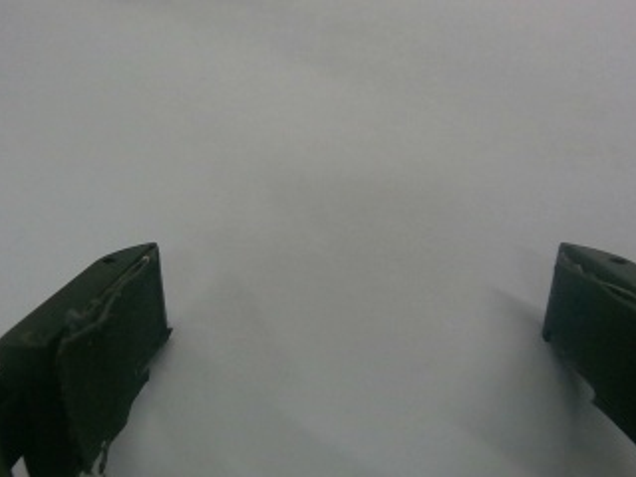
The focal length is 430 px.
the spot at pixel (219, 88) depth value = 0.159 m
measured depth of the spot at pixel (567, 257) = 0.080 m
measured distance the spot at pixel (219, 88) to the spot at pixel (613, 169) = 0.135 m
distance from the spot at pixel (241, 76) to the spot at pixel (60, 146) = 0.068 m
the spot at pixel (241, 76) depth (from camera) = 0.164 m
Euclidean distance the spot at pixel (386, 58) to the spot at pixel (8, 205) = 0.140 m
